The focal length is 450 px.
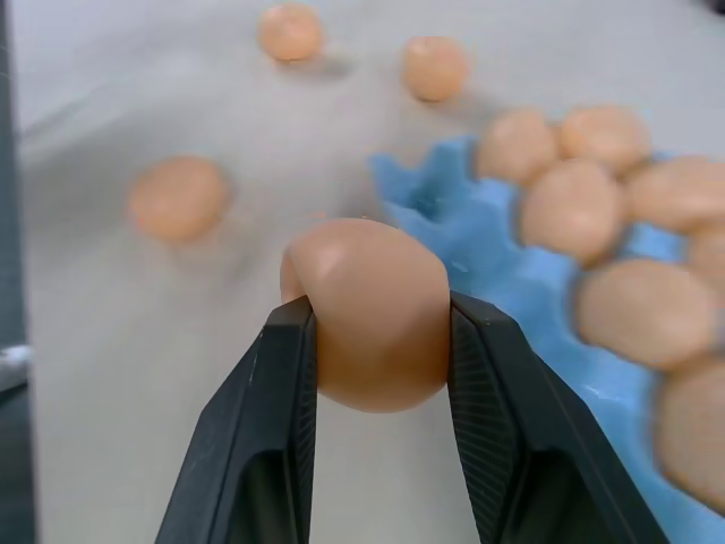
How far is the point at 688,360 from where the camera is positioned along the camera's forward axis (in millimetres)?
135

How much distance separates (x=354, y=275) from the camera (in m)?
0.087

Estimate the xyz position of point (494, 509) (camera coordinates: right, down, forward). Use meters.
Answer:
(0.020, 0.035, 0.065)

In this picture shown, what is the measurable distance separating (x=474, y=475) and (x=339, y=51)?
1.158 feet

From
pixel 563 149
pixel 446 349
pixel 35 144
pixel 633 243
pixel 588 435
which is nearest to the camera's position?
pixel 588 435

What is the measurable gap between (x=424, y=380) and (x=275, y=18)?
0.327 m

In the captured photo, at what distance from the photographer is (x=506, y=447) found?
0.199ft

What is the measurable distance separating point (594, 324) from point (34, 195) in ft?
0.990

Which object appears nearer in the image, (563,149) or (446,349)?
(446,349)

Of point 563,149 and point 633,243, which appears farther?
point 563,149

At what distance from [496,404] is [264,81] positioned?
32.4 centimetres

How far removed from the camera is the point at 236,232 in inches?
9.29

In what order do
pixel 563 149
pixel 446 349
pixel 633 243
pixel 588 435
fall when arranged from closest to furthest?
pixel 588 435 < pixel 446 349 < pixel 633 243 < pixel 563 149

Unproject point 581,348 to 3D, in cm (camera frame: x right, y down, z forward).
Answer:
(7.5, 2.6, 14.8)

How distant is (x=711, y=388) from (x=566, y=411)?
9.7 cm

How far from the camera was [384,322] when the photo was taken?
85 mm

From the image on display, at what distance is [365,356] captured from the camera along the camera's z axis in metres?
0.085

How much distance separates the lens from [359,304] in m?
0.085

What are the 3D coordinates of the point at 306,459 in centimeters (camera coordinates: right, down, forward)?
(-0.7, 2.8, 6.7)

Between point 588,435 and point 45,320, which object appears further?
point 45,320

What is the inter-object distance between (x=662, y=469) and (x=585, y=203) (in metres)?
0.098

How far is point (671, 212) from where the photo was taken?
176 mm

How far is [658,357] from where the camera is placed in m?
0.141
